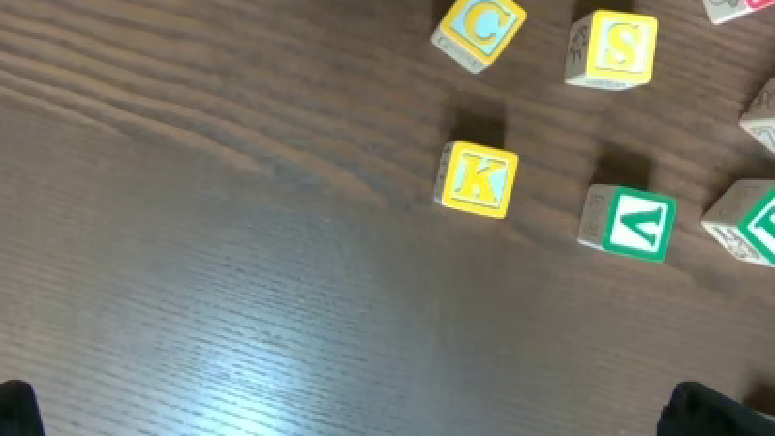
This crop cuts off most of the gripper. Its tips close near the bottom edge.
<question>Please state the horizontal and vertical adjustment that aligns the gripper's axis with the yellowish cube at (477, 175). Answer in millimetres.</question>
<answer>The alignment correction needed for the yellowish cube at (477, 175) in gripper coordinates is 60 millimetres right and 45 millimetres down.</answer>
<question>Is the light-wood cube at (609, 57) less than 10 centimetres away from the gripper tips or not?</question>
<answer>no</answer>
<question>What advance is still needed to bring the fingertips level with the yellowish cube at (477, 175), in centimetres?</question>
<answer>Counting only the direction the gripper points, the yellowish cube at (477, 175) is ahead of the jaw tips by 19.0 centimetres.</answer>
